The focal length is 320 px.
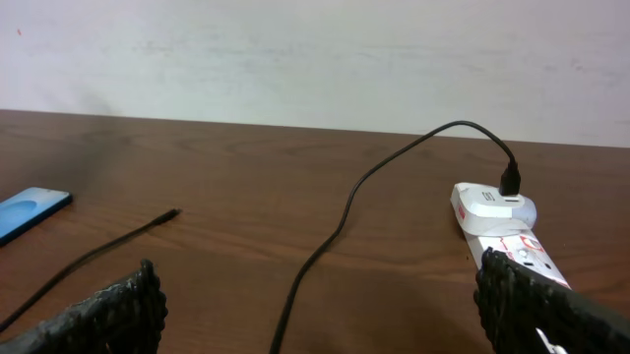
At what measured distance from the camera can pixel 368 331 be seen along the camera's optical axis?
258 mm

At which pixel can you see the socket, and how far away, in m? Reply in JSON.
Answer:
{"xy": [502, 221], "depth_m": 0.304}

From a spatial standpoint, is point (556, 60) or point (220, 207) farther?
point (556, 60)

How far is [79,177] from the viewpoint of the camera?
47.0 cm

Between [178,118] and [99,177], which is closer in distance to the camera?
[99,177]

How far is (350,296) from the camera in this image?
0.29m

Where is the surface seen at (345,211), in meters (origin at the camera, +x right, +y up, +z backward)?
(0.040, -0.045, -0.391)

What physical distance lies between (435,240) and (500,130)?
1.134 ft

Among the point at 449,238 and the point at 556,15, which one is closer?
the point at 449,238

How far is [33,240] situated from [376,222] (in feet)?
1.28

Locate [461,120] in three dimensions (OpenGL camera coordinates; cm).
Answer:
(27.0, 10.0, -57.6)

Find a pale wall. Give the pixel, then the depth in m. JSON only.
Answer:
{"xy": [315, 59], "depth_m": 0.557}

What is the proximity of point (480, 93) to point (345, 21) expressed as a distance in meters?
0.27

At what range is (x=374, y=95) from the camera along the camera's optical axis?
22.73 inches

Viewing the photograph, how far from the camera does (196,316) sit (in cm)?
27.2

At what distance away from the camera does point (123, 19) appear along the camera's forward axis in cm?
56.7

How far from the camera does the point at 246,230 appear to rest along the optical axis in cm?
36.5

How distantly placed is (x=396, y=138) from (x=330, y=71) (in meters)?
0.17

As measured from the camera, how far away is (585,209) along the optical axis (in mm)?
388
